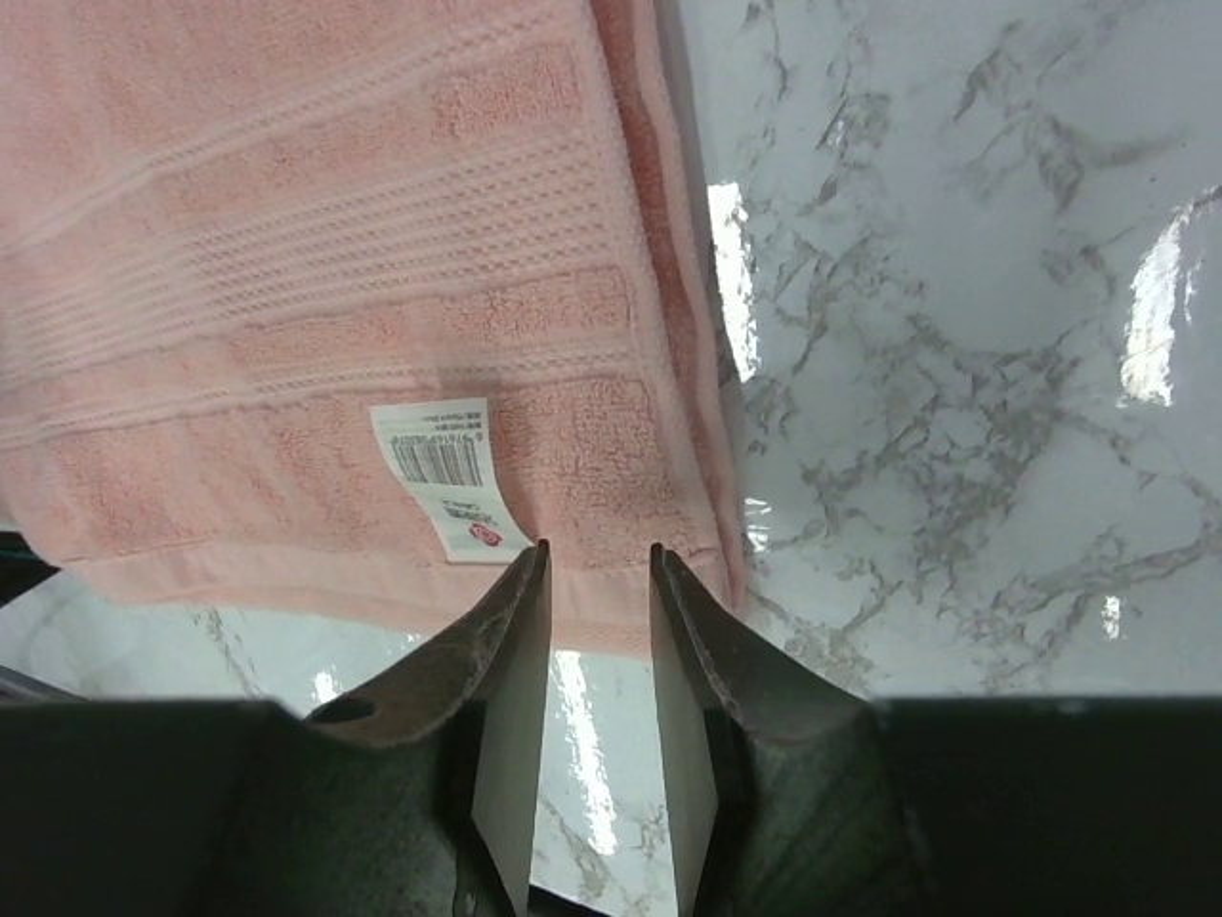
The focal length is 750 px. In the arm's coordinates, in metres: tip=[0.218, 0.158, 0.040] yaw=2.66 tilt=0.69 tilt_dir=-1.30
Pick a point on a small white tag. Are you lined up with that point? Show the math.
Small white tag: at (434, 444)
Going straight down, the gripper lands at: (644, 524)
Error right in the picture ≈ -0.051 m
Error up in the picture ≈ 0.013 m
Picture right, in the arm's axes = (cos(yaw), sin(yaw)) = (cos(2.66), sin(2.66)) = (-0.886, 0.463)
Picture up, in the arm's axes = (-sin(yaw), cos(yaw)) = (-0.463, -0.886)
Move = error right × picture right + error up × picture up = -0.051 × (-0.886, 0.463) + 0.013 × (-0.463, -0.886) = (0.039, -0.035) m
New position = tip + move = (0.218, 0.158) + (0.039, -0.035) = (0.257, 0.123) m
Distance to move = √(0.039² + (-0.035)²) = 0.052 m
Lined up (within 0.02 m)? 0.052 ≥ 0.02, so no
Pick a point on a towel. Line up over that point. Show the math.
Towel: at (291, 218)
Going straight down, the gripper lands at: (644, 524)
Error right in the picture ≈ -0.100 m
Error up in the picture ≈ 0.062 m
Picture right, in the arm's axes = (cos(yaw), sin(yaw)) = (cos(2.66), sin(2.66)) = (-0.886, 0.463)
Picture up, in the arm's axes = (-sin(yaw), cos(yaw)) = (-0.463, -0.886)
Move = error right × picture right + error up × picture up = -0.100 × (-0.886, 0.463) + 0.062 × (-0.463, -0.886) = (0.060, -0.101) m
New position = tip + move = (0.218, 0.158) + (0.060, -0.101) = (0.278, 0.057) m
Distance to move = √(0.060² + (-0.101)²) = 0.117 m
Already lined up (within 0.02 m)? 0.117 ≥ 0.02, so no
